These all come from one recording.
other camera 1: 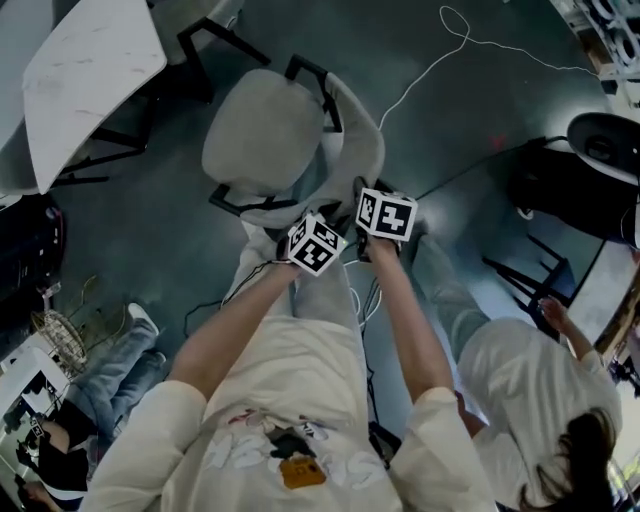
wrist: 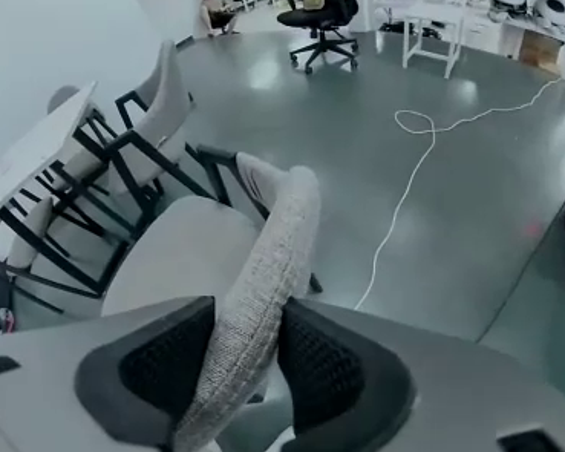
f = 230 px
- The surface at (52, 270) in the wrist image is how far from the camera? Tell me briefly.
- 118.0 centimetres or so.
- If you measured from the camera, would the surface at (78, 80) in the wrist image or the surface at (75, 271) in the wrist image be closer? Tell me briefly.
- Going with the surface at (75, 271) in the wrist image.
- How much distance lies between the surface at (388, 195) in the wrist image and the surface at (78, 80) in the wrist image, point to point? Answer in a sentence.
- I get 207.7 centimetres.
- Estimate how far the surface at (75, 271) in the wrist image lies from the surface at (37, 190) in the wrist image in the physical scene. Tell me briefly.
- About 93.1 centimetres.
